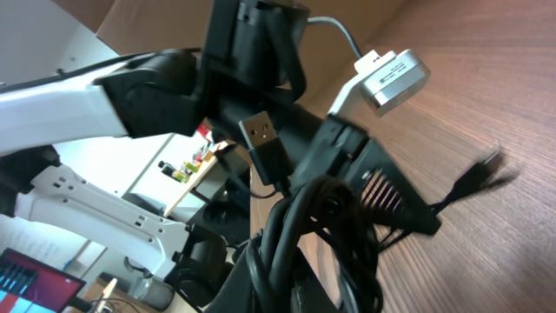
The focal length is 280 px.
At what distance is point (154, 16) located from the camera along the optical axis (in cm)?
82.7

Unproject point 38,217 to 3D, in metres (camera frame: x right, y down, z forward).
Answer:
(-0.278, 0.073, 0.328)

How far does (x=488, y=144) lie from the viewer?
1.027ft

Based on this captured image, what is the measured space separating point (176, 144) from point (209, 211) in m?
0.71

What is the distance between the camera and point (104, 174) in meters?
2.83

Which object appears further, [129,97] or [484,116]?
[484,116]

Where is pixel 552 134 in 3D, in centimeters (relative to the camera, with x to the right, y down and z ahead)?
(26.6, -2.1, 26.8)

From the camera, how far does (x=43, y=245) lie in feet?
10.09

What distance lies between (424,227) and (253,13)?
0.19 meters

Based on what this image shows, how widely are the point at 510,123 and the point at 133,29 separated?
94.0 centimetres

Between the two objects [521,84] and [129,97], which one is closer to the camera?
[129,97]

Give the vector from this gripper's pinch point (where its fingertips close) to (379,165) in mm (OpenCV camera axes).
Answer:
(71, -28, 97)

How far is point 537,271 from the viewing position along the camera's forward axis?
0.711ft

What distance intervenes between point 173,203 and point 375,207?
2710mm

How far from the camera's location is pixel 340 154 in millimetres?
185

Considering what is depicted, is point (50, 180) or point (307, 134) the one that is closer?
point (307, 134)

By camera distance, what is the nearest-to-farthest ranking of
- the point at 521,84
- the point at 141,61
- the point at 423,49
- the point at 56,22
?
the point at 141,61 < the point at 521,84 < the point at 423,49 < the point at 56,22

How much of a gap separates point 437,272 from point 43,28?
3080 millimetres

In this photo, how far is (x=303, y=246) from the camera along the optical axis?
46.4cm

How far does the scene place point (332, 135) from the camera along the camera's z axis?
7.25 inches

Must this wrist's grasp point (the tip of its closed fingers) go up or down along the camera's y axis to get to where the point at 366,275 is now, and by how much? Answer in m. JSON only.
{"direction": "down", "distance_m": 0.019}

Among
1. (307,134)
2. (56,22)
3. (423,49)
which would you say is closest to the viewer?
(307,134)

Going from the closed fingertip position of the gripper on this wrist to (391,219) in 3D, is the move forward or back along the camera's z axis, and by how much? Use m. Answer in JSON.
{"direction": "forward", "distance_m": 0.102}

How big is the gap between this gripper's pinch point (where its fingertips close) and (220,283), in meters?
0.33

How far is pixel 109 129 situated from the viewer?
0.805ft

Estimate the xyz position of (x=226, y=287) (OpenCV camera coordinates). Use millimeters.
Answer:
(-11, 31, 65)

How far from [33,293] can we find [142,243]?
158.8 cm
